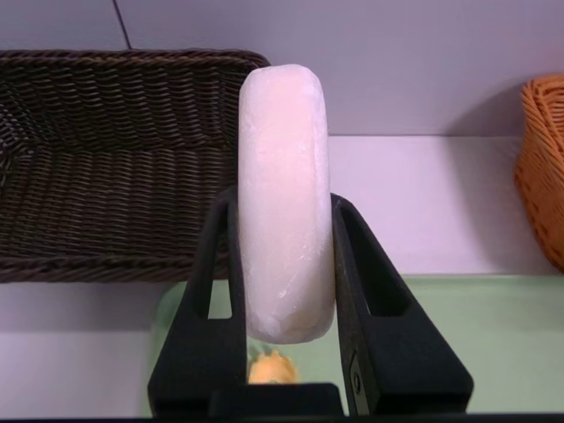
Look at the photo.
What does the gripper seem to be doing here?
It seems to be holding a long, pale object above the table, perhaps to move it somewhere.
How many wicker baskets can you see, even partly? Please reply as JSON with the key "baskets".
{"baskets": 2}
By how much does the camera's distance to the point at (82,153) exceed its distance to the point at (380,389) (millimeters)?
289 millimeters
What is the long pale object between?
the two black gripper fingers
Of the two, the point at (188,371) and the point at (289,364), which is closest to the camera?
The point at (188,371)
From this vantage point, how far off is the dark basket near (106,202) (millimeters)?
350 millimeters
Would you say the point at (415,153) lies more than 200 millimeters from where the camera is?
Yes
